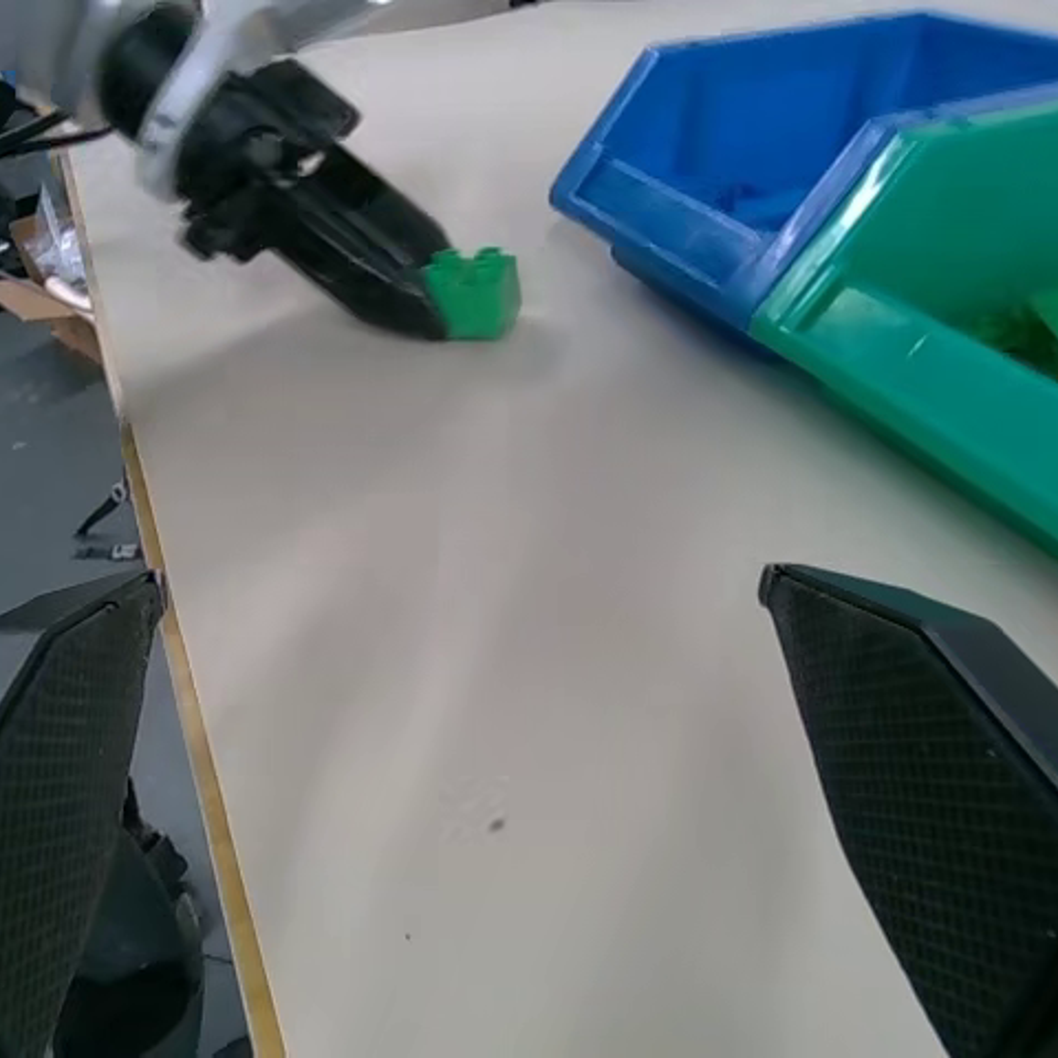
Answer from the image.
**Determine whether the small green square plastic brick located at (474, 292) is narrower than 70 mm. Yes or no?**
Yes

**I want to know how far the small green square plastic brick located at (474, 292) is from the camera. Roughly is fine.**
12 in

